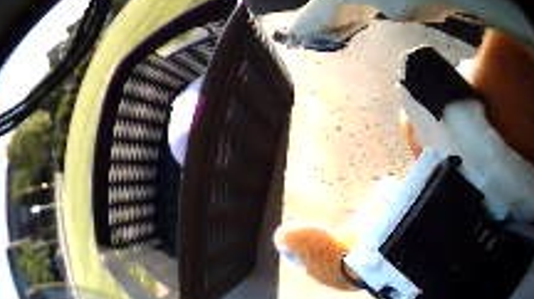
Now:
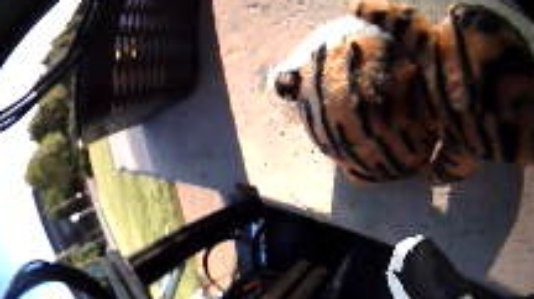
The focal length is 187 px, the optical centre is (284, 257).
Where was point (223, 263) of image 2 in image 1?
out of view
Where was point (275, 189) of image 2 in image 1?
out of view
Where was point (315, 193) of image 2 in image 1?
out of view
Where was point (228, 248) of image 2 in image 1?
out of view
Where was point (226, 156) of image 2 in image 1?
out of view
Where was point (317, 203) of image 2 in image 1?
out of view
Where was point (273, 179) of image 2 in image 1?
out of view
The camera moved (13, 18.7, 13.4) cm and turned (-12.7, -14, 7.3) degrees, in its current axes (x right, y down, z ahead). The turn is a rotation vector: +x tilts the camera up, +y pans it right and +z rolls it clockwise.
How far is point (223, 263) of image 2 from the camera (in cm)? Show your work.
In image 1: out of view, so can't triangulate
Depth ≈ 155.4 cm
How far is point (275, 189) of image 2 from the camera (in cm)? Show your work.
In image 1: out of view, so can't triangulate
Depth ≈ 20.5 cm
